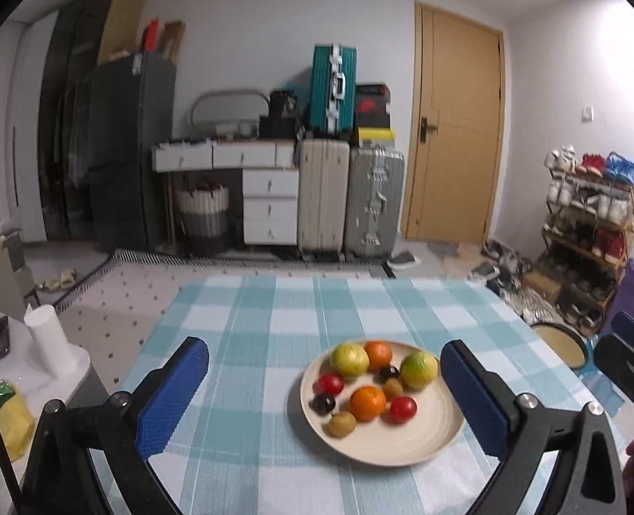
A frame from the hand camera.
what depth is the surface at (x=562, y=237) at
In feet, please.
4.0 ft

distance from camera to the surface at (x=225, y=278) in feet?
1.9 ft

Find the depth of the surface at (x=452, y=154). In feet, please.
6.9 ft

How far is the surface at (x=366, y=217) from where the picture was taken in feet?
5.7 ft

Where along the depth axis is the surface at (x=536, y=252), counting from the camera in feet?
5.8 ft

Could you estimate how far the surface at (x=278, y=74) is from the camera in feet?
5.9 ft

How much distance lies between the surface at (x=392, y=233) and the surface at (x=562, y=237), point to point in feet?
3.8 ft

